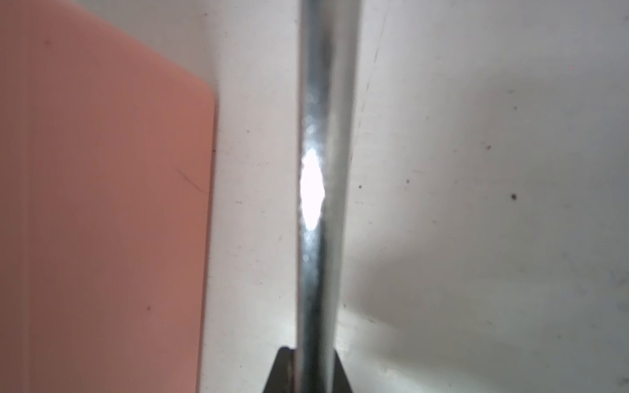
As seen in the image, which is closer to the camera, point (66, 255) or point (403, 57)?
point (66, 255)

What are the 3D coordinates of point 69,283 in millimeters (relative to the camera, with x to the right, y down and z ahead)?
(-70, 23, 79)

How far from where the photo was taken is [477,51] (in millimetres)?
96

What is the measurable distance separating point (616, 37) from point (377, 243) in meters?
0.087

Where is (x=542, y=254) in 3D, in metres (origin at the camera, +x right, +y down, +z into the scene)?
(0.070, 0.017, 0.093)

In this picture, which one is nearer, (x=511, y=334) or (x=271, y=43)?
(x=511, y=334)

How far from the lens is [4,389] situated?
0.219ft

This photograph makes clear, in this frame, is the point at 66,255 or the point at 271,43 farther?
the point at 271,43

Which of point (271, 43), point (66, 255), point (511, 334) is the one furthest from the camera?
point (271, 43)

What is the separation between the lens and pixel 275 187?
4.88 inches

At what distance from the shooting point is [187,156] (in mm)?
117

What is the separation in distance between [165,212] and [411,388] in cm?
11.2

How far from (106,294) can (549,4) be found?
15.8 cm

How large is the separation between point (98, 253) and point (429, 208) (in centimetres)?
10.9

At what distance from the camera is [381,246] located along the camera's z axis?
0.361 feet

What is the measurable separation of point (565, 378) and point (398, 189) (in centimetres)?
7.3

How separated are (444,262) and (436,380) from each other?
0.133ft

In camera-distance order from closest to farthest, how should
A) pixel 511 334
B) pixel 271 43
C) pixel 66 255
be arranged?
pixel 66 255 < pixel 511 334 < pixel 271 43

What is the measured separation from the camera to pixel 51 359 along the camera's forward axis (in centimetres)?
7.6

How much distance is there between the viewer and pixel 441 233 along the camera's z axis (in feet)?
0.337

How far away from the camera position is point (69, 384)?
8.1 cm

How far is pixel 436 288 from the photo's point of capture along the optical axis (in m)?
0.104

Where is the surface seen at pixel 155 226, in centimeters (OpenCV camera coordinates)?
(-6.0, 1.0, 10.5)
